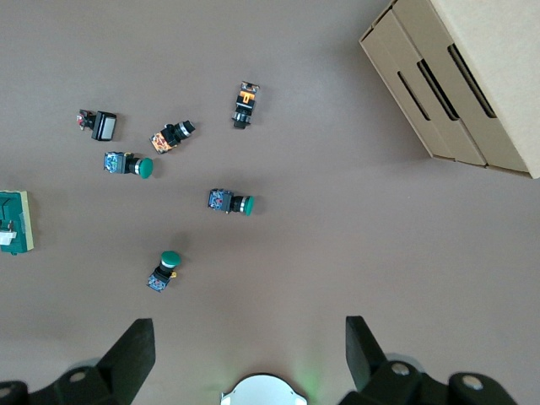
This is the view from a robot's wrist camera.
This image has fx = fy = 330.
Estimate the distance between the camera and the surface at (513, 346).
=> Around 66.6 cm.
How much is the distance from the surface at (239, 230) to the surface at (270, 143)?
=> Around 17.8 cm.
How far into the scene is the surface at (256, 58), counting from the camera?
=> Around 55.9 cm.
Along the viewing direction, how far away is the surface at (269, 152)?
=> Around 59.6 cm.
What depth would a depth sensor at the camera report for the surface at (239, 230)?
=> Around 63.3 cm.
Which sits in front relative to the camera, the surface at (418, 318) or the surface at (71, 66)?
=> The surface at (71, 66).
